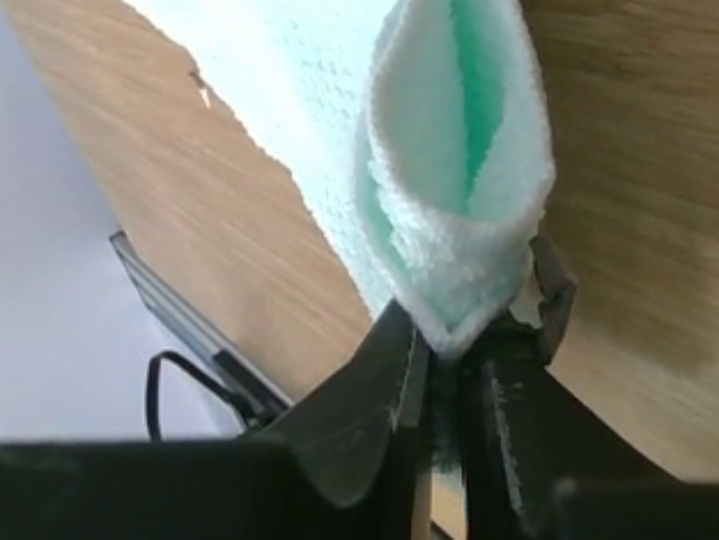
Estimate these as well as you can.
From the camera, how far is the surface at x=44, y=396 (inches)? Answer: roughly 32.4 in
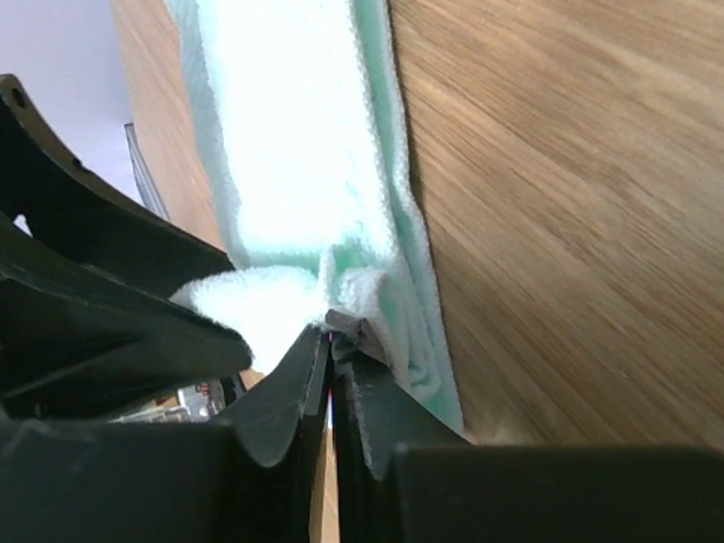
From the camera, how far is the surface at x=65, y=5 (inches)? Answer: roughly 23.0 in
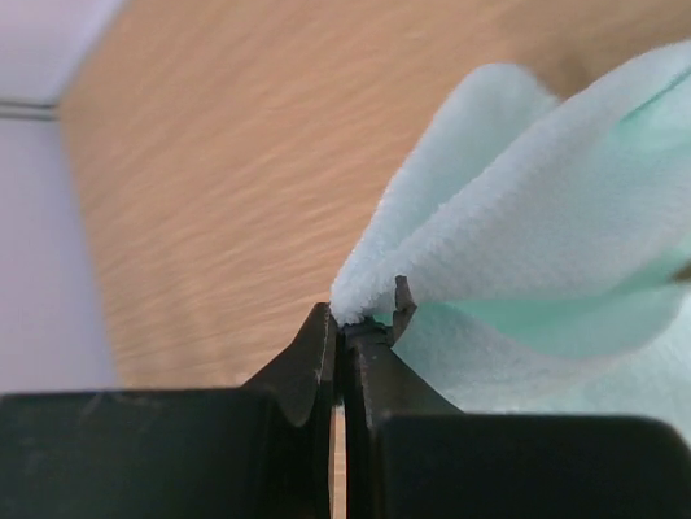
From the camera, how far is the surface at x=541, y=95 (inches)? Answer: roughly 11.3 in
